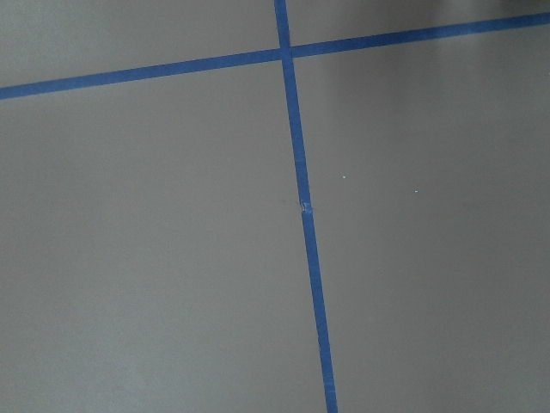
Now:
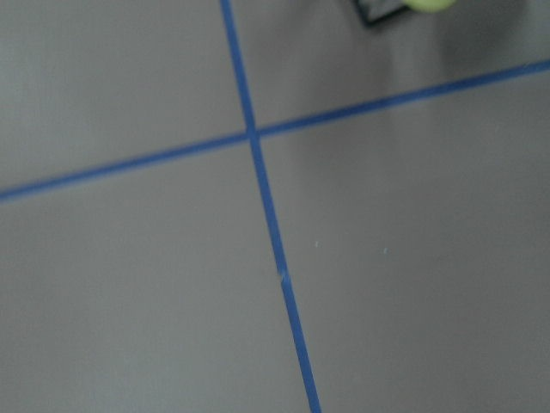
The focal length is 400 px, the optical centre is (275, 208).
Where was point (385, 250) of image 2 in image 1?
[414, 191]
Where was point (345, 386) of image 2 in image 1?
[357, 326]
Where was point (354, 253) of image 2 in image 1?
[381, 191]
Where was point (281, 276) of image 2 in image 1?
[303, 207]
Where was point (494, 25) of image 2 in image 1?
out of view
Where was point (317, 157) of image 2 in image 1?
[354, 83]
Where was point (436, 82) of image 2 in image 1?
[490, 14]
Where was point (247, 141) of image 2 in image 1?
[280, 58]
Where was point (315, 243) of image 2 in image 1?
[342, 177]
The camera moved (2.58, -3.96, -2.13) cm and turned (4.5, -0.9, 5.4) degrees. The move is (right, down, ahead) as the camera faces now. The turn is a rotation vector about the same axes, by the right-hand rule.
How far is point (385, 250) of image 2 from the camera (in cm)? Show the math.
Same point in image 1: (414, 191)
Lens distortion: small
With the camera's turn undone = (414, 191) rotated by (-4.5, 0.9, -5.4) degrees = (420, 209)
Disparity in y = 209 − 250 = -41 px
Pixels from centre = 209 − 208 = 1 px
Depth = (focal length × move down − pixels from centre × move ahead) ÷ disparity = (400 × (-3.96) − 1 × (-2.13)) ÷ (-41) = (-1584 − (-2.13)) ÷ (-41) = -1581.87 ÷ (-41) = 38.6 cm
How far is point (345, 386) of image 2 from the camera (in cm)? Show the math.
Same point in image 1: (357, 326)
Lens distortion: small
With the camera's turn undone = (357, 326) rotated by (-4.5, 0.9, -5.4) degrees = (378, 353)
Disparity in x = 378 − 345 = 33 px
Pixels from centre = 378 − 275 = 103 px
Depth = (focal length × move right − pixels from centre × move ahead) ÷ disparity = (400 × 2.58 − 103 × (-2.13)) ÷ 33 = (1032 − (-219.39)) ÷ 33 = 1251.39 ÷ 33 = 37.9 cm
